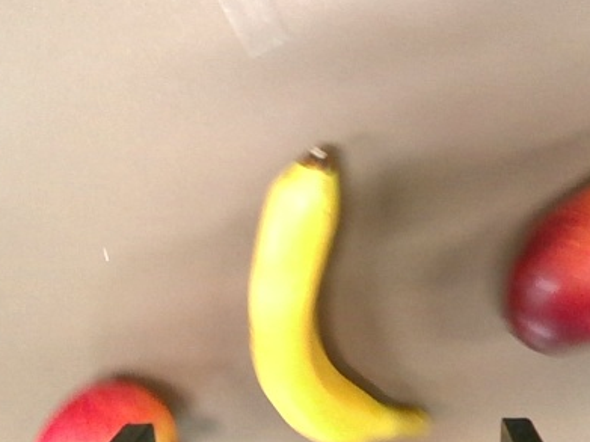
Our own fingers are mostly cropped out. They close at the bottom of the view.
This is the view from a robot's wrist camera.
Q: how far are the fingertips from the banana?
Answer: The gap is 0.141 meters.
